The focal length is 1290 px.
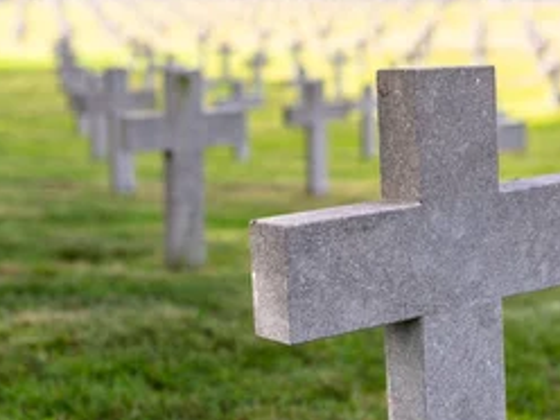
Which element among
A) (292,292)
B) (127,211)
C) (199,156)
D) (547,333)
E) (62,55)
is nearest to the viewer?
(292,292)

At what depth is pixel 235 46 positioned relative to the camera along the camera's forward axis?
31489mm

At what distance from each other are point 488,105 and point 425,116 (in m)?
0.17

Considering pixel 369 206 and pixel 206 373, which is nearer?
pixel 369 206

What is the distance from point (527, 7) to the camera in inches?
1473

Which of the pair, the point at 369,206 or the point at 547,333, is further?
the point at 547,333

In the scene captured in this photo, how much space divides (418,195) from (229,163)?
39.3 feet

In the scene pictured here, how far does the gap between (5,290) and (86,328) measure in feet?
3.04

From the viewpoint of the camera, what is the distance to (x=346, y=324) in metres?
2.08

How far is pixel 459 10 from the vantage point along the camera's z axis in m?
37.9

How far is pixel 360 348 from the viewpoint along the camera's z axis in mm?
4957

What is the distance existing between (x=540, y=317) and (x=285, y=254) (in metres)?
3.96

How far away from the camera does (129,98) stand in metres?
10.7

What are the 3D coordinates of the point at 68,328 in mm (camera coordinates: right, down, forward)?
(-805, 453, 4929)

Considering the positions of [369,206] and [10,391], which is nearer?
[369,206]

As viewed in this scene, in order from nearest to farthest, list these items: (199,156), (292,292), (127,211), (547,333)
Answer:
1. (292,292)
2. (547,333)
3. (199,156)
4. (127,211)

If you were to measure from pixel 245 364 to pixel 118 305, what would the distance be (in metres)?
1.02

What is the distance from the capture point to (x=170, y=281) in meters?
6.16

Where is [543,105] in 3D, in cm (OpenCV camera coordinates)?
(455, -181, 2238)

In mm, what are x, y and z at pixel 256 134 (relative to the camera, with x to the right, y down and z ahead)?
(-328, -1047, 17976)

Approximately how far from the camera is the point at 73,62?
19998mm

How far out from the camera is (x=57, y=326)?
4.97 m

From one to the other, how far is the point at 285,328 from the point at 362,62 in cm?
2547
